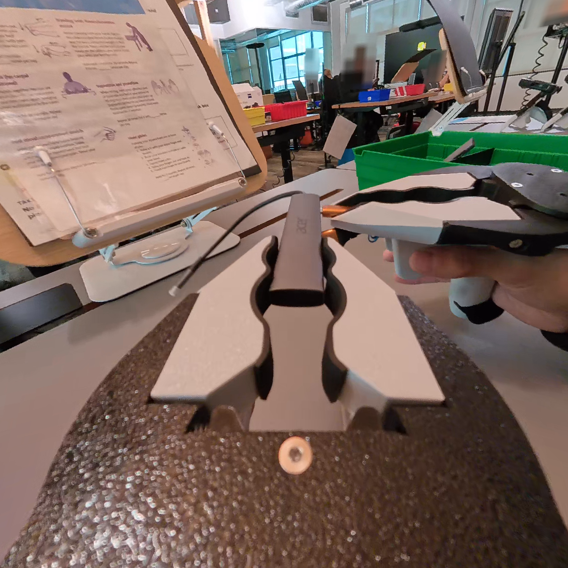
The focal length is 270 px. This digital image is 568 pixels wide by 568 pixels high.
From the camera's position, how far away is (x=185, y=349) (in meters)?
0.078

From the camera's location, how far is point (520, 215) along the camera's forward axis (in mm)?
141

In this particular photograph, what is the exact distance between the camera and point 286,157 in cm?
240.3

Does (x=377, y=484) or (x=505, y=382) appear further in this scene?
(x=505, y=382)

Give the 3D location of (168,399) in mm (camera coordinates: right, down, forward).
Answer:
(-27, 27, 66)

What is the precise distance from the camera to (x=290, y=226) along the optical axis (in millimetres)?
145

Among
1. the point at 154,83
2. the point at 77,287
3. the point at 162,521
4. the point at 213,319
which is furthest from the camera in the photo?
the point at 77,287

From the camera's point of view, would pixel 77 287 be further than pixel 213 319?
Yes

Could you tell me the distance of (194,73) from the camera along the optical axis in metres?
0.366

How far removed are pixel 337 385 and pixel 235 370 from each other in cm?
2.7

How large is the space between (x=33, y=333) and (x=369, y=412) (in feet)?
1.381

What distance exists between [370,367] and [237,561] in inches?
1.77

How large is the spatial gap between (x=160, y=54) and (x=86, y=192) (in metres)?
0.215

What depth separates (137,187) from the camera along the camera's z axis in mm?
309

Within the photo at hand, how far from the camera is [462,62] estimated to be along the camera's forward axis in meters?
0.836

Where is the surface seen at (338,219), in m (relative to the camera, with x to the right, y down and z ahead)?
(0.034, -0.041, 0.167)

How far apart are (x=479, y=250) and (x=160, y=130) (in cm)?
36.6

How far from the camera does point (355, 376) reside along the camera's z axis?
0.069m

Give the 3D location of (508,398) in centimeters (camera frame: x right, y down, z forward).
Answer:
(15.9, 8.0, 18.8)

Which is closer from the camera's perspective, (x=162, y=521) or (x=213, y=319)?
(x=162, y=521)

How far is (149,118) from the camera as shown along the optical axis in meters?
0.328

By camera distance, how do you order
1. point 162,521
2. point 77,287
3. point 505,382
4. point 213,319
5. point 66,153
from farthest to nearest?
point 77,287
point 66,153
point 505,382
point 213,319
point 162,521

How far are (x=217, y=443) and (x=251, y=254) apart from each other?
0.077 m
